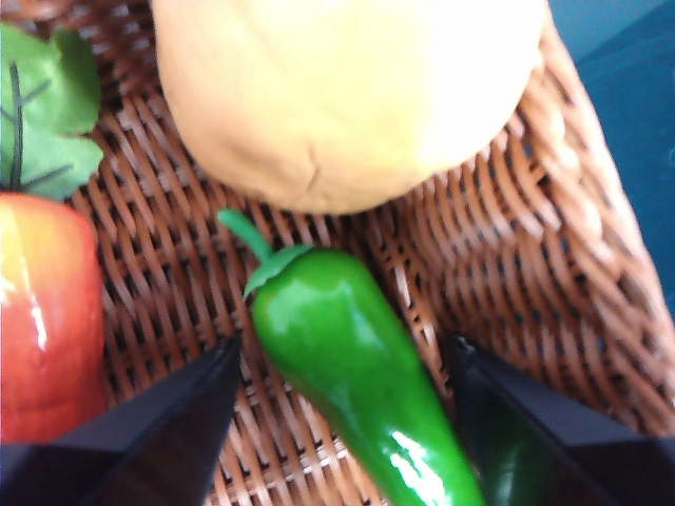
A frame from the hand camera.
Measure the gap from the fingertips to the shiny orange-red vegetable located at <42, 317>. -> 0.073 m in a straight line.
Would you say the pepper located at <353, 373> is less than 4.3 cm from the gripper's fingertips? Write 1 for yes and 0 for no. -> 1
